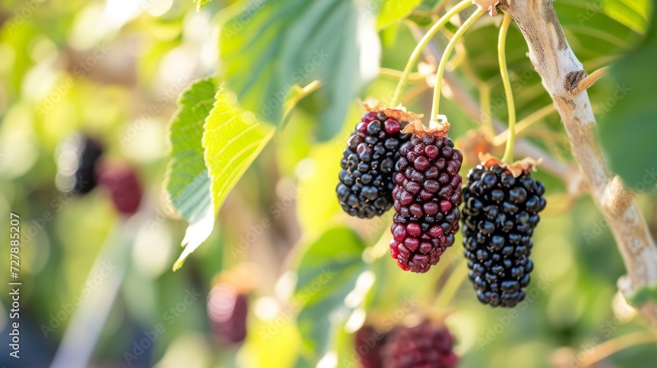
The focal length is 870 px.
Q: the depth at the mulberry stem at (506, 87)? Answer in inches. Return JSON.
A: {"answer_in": 6.3}
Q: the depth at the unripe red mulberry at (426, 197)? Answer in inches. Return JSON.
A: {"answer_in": 5.9}
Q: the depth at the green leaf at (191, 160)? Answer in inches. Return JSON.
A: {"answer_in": 7.0}
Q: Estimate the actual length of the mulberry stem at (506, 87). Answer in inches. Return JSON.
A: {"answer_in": 1.1}
